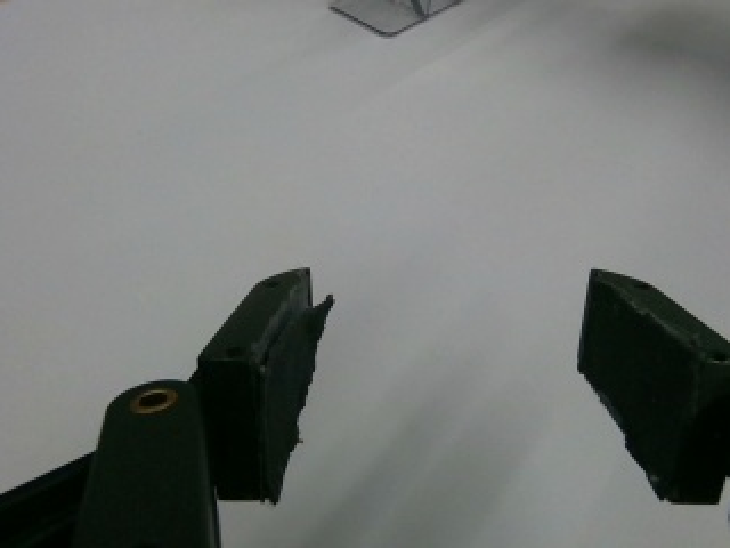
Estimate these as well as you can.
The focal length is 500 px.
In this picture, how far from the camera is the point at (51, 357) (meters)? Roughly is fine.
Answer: 0.19 meters
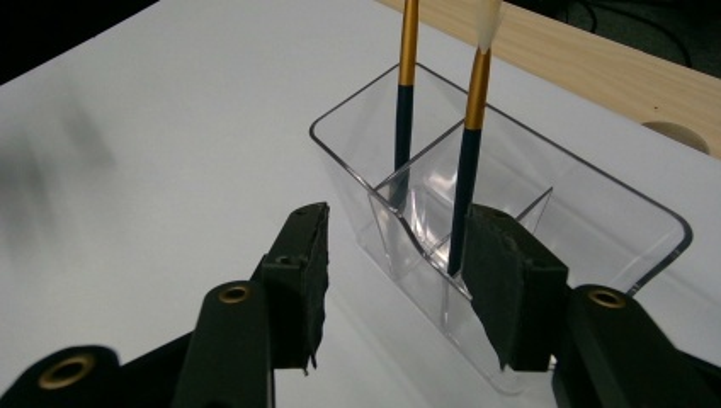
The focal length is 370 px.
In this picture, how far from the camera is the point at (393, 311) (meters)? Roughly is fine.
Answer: 0.21 meters
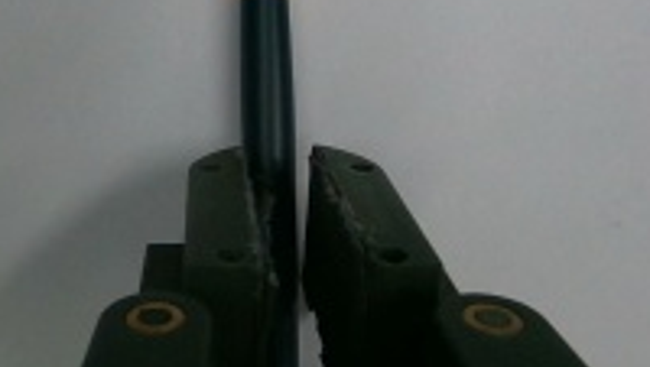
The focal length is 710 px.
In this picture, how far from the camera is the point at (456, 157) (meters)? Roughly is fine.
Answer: 0.12 meters
